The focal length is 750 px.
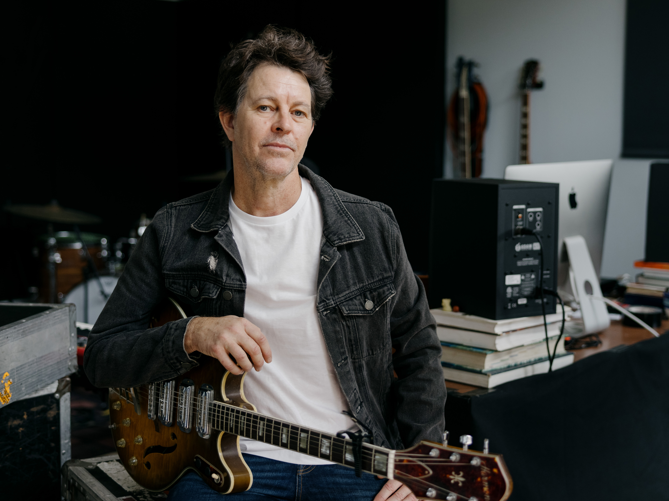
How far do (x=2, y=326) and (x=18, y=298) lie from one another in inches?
188

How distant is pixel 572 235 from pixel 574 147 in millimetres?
2531

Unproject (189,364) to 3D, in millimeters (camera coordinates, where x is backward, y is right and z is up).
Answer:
(-1458, -284, -223)

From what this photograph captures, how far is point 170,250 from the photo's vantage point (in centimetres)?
159

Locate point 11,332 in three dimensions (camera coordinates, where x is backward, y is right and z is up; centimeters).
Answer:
(-168, -74, -19)

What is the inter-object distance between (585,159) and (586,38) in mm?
728

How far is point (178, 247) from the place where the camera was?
1589mm

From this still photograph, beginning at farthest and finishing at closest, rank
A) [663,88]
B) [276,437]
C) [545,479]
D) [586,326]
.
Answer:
[663,88] → [586,326] → [545,479] → [276,437]

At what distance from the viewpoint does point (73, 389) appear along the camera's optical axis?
4.14 meters

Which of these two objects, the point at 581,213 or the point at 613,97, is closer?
the point at 581,213

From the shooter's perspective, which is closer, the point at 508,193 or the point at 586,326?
the point at 508,193

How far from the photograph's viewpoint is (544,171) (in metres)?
2.26

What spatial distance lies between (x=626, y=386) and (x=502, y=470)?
1002mm

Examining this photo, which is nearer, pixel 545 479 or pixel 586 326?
pixel 545 479

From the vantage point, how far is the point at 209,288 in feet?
5.09

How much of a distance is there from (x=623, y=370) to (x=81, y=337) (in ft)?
6.11

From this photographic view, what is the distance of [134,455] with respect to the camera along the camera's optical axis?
1607mm

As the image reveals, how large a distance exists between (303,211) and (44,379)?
80cm

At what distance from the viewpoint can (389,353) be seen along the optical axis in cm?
159

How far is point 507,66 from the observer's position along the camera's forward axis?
16.5ft

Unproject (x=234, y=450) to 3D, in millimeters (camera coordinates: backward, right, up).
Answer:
(-1442, -194, -389)

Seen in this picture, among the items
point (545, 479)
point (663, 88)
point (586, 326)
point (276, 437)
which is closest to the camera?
point (276, 437)

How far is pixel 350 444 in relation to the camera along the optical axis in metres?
1.24
